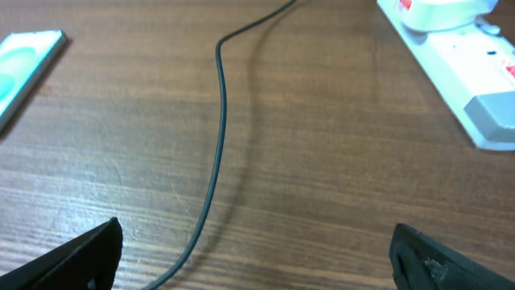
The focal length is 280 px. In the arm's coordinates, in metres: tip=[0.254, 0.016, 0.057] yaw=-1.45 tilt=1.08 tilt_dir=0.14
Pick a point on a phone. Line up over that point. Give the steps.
Phone: at (21, 58)
Going straight down, the gripper lands at: (263, 276)
Error right in the image ~ -0.241 m
Error up in the image ~ 0.197 m
Image right, in the arm's axes = (cos(yaw), sin(yaw)) = (cos(-1.45), sin(-1.45)) = (0.121, -0.993)
Image up, in the arm's axes = (-sin(yaw), cos(yaw)) = (0.993, 0.121)
Move = error right * image right + error up * image up = -0.241 * (0.121, -0.993) + 0.197 * (0.993, 0.121) = (0.166, 0.263) m
New position = tip + move = (0.254, 0.016) + (0.166, 0.263) = (0.420, 0.279) m
Length of the move = sqrt(0.166**2 + 0.263**2) = 0.311 m
Lined up before moving (within 0.02 m)? 0.311 >= 0.02, so no
